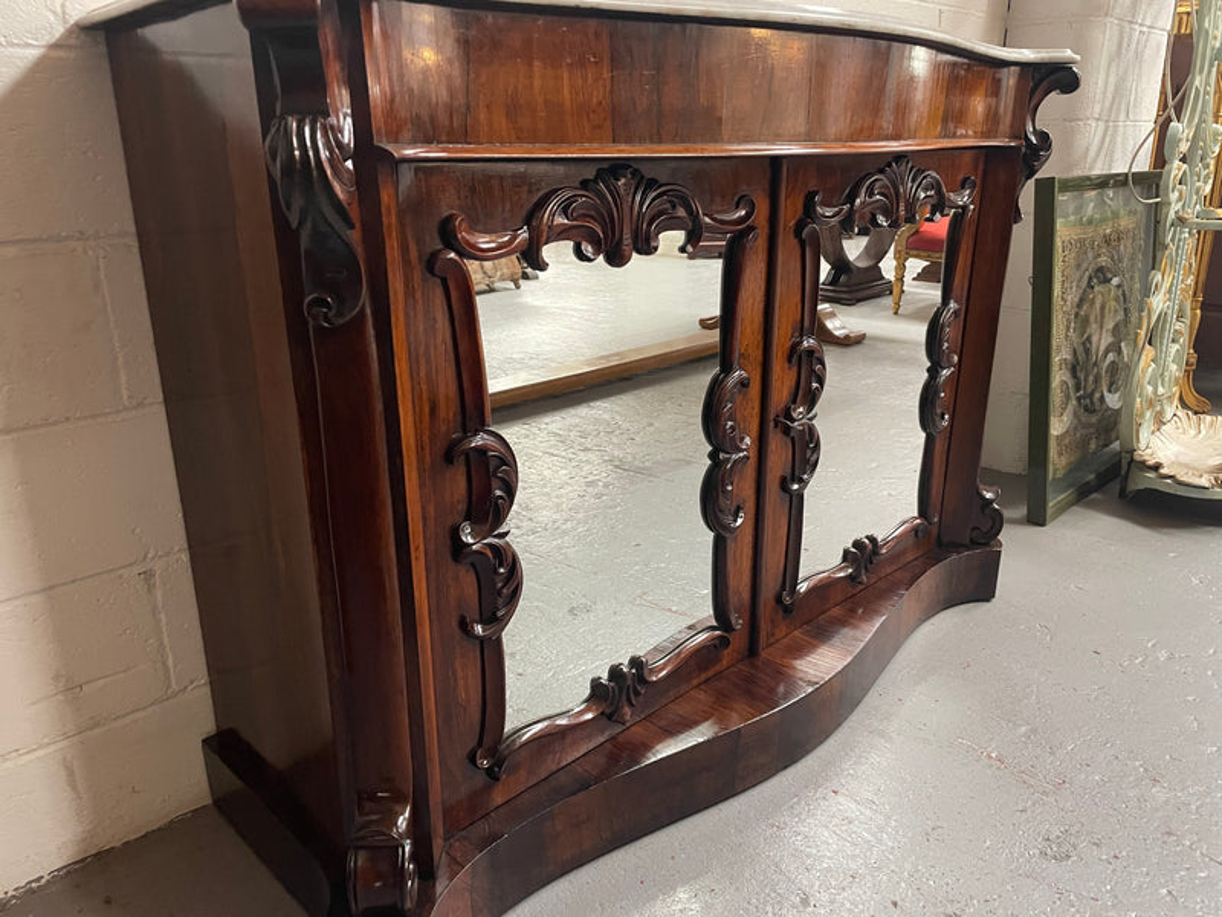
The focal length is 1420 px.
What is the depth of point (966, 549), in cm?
198.8
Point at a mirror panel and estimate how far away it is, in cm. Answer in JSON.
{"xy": [601, 462], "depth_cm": 151.4}
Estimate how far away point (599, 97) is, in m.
1.264
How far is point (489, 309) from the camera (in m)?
1.273
